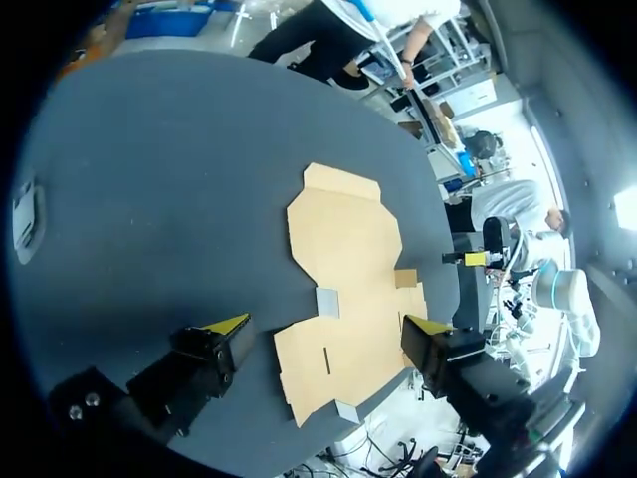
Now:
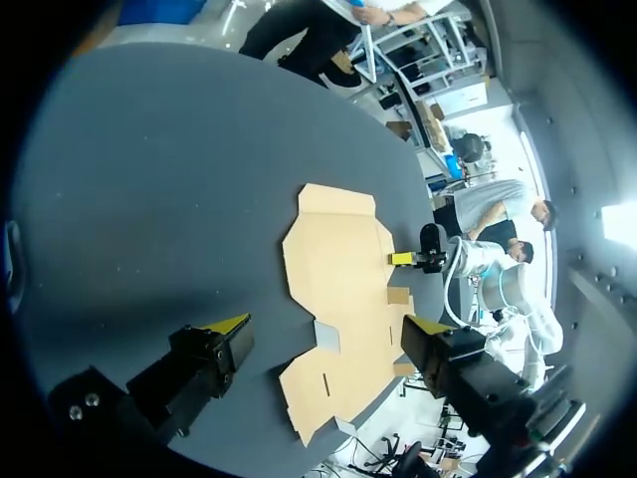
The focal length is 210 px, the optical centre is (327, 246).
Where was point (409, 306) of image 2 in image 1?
[418, 291]
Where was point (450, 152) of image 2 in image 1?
[462, 150]
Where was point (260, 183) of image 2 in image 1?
[266, 161]
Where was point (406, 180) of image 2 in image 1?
[413, 171]
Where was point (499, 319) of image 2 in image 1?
[517, 316]
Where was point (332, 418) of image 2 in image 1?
[333, 402]
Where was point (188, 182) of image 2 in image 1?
[202, 157]
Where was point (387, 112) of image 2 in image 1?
[399, 113]
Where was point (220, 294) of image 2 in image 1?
[224, 252]
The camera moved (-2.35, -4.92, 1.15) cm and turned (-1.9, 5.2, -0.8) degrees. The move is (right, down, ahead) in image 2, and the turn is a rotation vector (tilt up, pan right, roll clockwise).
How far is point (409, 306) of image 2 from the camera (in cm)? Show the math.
Same point in image 1: (418, 291)
Lens distortion: too large to triangulate
Estimated depth ~ 45.8 cm
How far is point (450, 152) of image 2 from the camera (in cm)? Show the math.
Same point in image 1: (462, 150)
Lens distortion: too large to triangulate
Estimated depth ~ 155.6 cm
